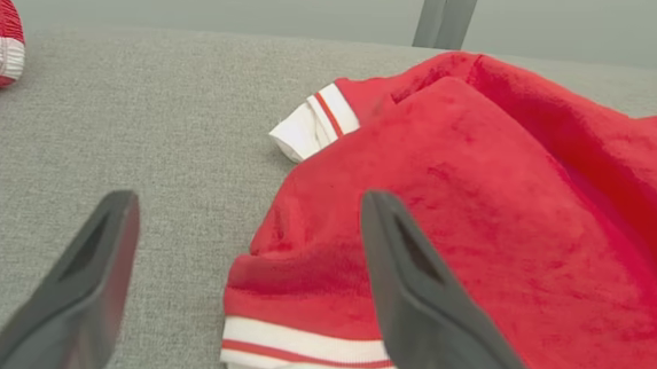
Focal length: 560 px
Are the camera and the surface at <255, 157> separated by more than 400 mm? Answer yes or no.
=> no
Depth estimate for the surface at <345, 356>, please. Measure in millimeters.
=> 206 mm
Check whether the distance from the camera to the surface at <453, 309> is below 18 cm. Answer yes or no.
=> yes
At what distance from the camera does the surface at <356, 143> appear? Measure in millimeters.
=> 240 mm
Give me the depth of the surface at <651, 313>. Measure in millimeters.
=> 247 mm
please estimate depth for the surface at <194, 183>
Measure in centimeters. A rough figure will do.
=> 28 cm
